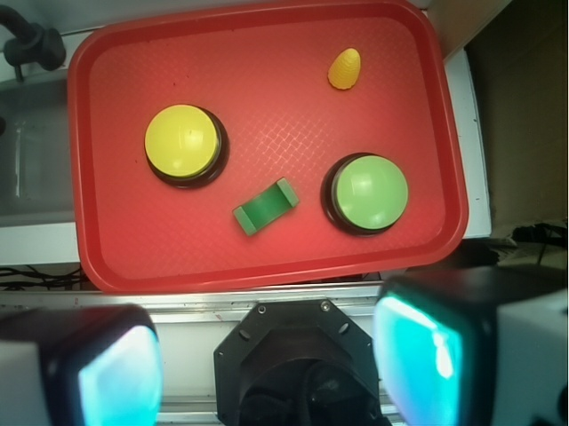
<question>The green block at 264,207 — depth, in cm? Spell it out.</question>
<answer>thirty centimetres</answer>
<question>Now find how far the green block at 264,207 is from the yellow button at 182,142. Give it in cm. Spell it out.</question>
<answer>ten centimetres</answer>
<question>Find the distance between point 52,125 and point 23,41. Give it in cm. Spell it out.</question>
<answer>ten centimetres</answer>
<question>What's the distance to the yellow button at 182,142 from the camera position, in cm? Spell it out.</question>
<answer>twenty-eight centimetres</answer>
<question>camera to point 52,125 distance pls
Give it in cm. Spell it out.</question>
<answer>thirty-two centimetres</answer>
